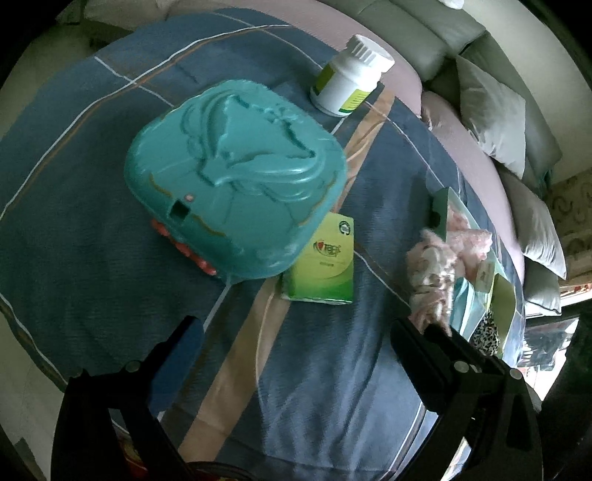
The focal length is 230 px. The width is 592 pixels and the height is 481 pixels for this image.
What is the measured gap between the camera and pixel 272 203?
0.076 meters

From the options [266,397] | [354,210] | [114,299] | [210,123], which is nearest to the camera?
[210,123]

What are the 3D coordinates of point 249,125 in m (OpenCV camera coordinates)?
(-0.017, -0.050, 0.076)

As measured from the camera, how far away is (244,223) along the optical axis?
0.070 metres

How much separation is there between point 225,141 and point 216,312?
10.0cm

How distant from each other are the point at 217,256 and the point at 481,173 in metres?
0.717

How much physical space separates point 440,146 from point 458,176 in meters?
0.070

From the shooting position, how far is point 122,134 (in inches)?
4.82

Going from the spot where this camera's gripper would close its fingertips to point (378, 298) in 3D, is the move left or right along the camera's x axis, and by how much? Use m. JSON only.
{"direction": "right", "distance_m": 0.073}

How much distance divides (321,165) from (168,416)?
0.165m

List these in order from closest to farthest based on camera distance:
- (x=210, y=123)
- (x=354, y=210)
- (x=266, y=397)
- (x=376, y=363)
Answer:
(x=210, y=123), (x=266, y=397), (x=376, y=363), (x=354, y=210)

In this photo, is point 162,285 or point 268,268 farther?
point 162,285

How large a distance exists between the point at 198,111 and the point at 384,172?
0.215m

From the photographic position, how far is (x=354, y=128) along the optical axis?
0.229 metres

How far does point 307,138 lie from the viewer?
8.6 cm

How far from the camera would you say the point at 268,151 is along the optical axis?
77mm

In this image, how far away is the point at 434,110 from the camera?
0.491m

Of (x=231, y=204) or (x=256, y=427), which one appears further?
(x=256, y=427)

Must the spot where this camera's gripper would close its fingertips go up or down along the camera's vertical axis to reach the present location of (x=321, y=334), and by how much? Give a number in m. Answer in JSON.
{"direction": "down", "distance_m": 0.023}

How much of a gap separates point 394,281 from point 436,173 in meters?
0.220

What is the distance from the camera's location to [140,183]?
0.200 ft

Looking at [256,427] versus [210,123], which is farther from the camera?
[256,427]

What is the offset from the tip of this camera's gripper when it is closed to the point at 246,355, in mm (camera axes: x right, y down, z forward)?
(-30, 29, 0)

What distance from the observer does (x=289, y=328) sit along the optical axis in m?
0.147

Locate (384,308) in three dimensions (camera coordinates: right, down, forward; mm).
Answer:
(79, 48, 185)

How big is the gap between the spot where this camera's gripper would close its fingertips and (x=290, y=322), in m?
0.022

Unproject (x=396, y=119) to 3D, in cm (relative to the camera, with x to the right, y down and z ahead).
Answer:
(15.7, -20.8, 27.9)
